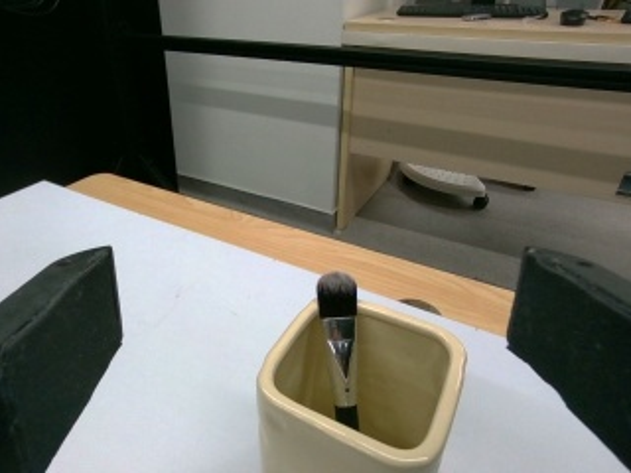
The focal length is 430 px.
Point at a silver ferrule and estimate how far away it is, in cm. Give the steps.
Pixel: (338, 326)
Edges: (339, 318), (339, 406)
Size in pixels = 406 - 318 = 88 px
Physical size: about 4.6 cm
Depth = focal length * physical size / size in pixels = 430 * 4.6 / 88 = 22.5 cm
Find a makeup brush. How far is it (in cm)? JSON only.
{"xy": [336, 286], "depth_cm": 22.0}
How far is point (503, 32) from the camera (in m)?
1.09
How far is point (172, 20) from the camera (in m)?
1.54
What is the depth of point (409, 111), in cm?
133.6
